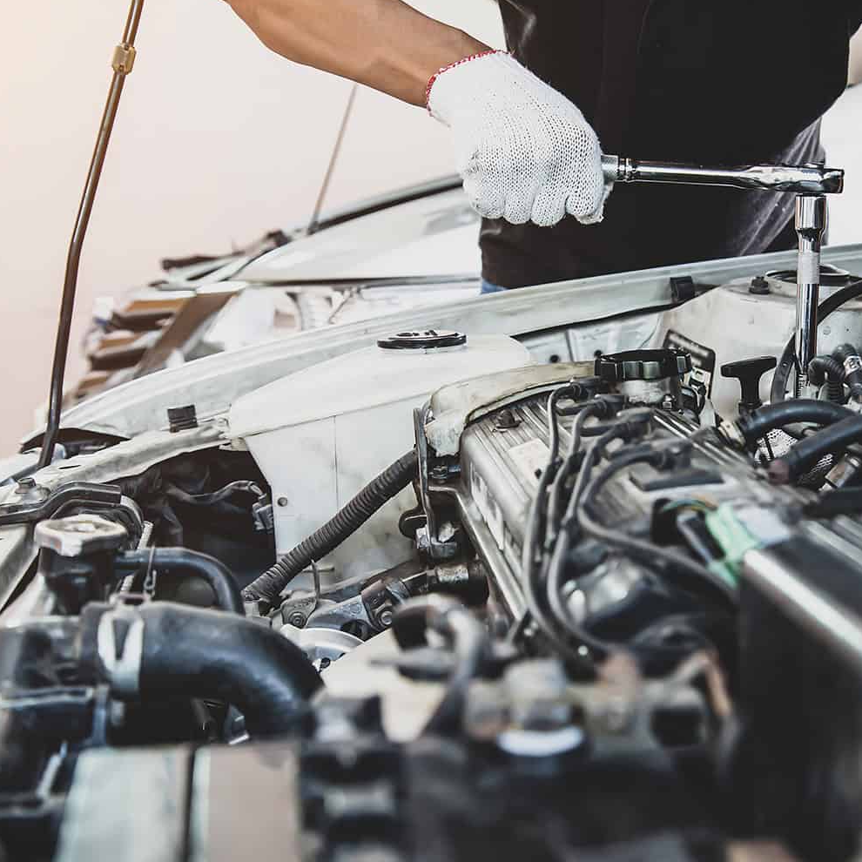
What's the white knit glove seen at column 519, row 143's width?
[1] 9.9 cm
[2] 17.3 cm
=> 1
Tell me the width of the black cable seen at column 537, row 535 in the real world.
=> 0.8 cm
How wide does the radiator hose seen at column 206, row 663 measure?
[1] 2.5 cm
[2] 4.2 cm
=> 2
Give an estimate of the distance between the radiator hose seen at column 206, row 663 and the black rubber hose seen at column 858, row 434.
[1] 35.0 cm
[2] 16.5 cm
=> 1
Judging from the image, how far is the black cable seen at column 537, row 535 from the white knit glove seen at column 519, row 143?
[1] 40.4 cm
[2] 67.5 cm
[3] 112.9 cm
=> 1
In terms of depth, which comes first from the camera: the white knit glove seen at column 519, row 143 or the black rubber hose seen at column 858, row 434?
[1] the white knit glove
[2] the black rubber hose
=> 2
